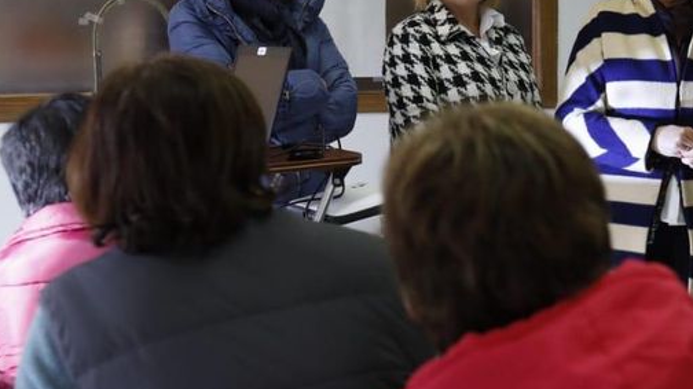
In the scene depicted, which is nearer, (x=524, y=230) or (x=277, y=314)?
(x=524, y=230)

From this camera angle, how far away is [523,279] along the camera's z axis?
4.02 ft

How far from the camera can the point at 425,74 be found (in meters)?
3.72

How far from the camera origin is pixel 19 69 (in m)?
5.35

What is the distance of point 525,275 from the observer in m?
1.22

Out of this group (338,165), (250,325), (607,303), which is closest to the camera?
(607,303)

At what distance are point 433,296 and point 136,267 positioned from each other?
1.65 ft

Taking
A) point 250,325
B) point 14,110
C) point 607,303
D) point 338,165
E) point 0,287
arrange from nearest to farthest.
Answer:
point 607,303 → point 250,325 → point 0,287 → point 338,165 → point 14,110

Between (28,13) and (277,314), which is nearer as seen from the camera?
(277,314)

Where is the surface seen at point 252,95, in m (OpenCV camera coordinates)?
(-0.11, -0.12, 1.81)

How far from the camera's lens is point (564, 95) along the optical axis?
3.83m

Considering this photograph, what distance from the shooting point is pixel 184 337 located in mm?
1616

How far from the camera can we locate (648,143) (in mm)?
3622

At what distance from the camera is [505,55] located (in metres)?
3.83

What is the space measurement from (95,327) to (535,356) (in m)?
0.64

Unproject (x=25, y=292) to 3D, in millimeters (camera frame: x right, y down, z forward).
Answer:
(-453, 140, 2185)

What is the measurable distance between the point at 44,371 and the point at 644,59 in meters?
2.33

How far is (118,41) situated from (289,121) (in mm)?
2006

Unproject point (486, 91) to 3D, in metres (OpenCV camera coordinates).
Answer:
(0.35, -0.26, 3.71)

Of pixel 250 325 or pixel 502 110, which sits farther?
pixel 250 325

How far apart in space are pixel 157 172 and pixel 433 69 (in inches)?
82.1

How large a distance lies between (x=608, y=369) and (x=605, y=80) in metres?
2.68

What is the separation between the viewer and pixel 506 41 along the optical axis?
387 cm
